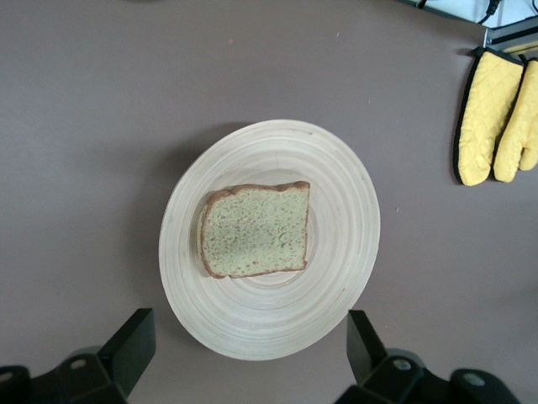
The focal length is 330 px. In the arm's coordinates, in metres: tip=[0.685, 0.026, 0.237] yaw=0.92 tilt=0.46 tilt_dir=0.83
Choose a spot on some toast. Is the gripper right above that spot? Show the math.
Toast: pixel (254, 230)
Where the gripper would land: (177, 243)
Offset right in the image ≈ 0.091 m
Offset up in the image ≈ 0.005 m
Image right, in the arm's axes = (cos(yaw), sin(yaw)) = (cos(0.92), sin(0.92)) = (0.606, 0.796)
Image up, in the arm's axes = (-sin(yaw), cos(yaw)) = (-0.796, 0.606)
Move = offset right × image right + offset up × image up = 0.091 × (0.606, 0.796) + 0.005 × (-0.796, 0.606) = (0.051, 0.075) m
Goal = tip + move = (0.685, 0.026) + (0.051, 0.075) = (0.736, 0.101) m
Length of the move = √(0.051² + 0.075²) = 0.091 m
Lined up (within 0.02 m)? 0.091 ≥ 0.02, so no
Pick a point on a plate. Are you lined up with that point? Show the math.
Plate: pixel (345, 211)
Where the gripper would land: (177, 243)
Offset right in the image ≈ 0.230 m
Offset up in the image ≈ 0.014 m
Image right, in the arm's axes = (cos(yaw), sin(yaw)) = (cos(0.92), sin(0.92)) = (0.606, 0.796)
Image up, in the arm's axes = (-sin(yaw), cos(yaw)) = (-0.796, 0.606)
Move = offset right × image right + offset up × image up = 0.230 × (0.606, 0.796) + 0.014 × (-0.796, 0.606) = (0.128, 0.192) m
Goal = tip + move = (0.685, 0.026) + (0.128, 0.192) = (0.813, 0.218) m
Length of the move = √(0.128² + 0.192²) = 0.231 m
Lined up (within 0.02 m)? 0.231 ≥ 0.02, so no
